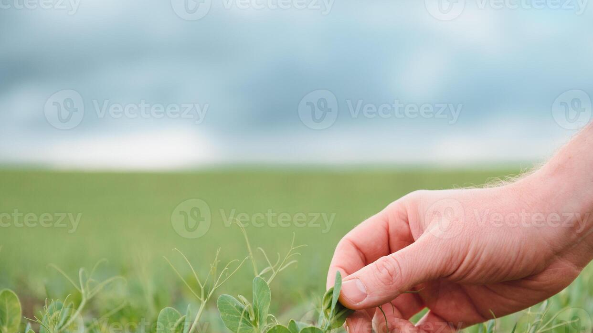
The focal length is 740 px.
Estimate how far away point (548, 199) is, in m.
0.498
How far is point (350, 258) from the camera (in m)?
0.530
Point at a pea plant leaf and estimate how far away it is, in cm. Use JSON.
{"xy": [334, 306], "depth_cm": 41.5}
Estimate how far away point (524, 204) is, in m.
0.498
